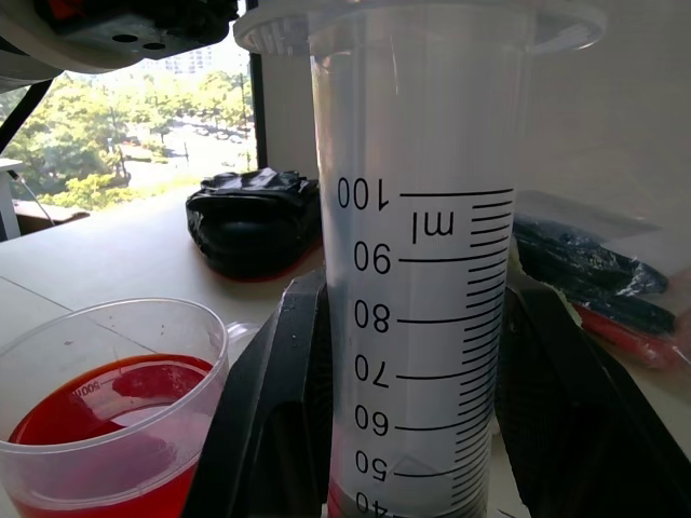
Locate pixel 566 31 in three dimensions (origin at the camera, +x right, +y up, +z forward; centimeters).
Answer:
(3.5, 3.5, 6.6)

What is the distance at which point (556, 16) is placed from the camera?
62mm

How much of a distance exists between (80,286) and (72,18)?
0.43 meters

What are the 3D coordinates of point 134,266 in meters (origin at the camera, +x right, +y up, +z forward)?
(-0.245, -0.009, 0.505)

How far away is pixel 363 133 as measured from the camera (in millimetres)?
63

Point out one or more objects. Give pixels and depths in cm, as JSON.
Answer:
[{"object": "upright syringe", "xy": [427, 271], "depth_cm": 6.5}]

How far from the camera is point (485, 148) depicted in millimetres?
62

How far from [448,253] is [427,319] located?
0.01 meters

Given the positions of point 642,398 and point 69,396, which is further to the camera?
point 69,396

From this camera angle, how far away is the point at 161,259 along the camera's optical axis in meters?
0.52

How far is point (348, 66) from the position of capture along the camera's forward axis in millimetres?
63

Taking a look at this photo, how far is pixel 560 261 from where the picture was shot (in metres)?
0.37

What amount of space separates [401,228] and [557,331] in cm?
2.9

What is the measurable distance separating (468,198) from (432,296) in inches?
0.61

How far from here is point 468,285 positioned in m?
0.07

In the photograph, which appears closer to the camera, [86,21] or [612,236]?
[86,21]

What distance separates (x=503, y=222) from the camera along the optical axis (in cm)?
6.7

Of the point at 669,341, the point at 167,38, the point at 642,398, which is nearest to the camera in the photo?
the point at 642,398
